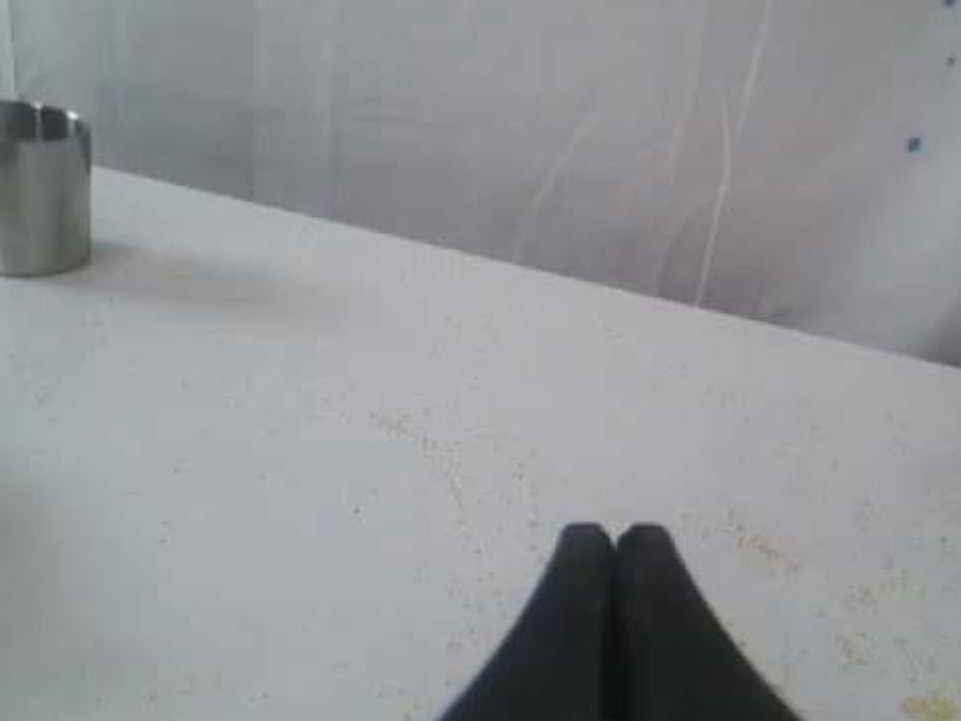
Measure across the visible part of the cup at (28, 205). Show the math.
Actual span ≈ 10.6 cm
Endpoints: (28, 102), (28, 276)
Span in pixels = 276 - 102 = 174 px
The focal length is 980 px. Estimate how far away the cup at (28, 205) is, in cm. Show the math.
Depth = focal length * actual span / span in pixels = 980 * 10.6 / 174 = 59.7 cm
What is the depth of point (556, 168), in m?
0.76
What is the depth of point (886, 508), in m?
0.55
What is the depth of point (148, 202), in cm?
70.8
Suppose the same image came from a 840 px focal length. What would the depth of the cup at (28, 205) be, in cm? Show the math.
Depth = focal length * actual span / span in pixels = 840 * 10.6 / 174 = 51.2 cm
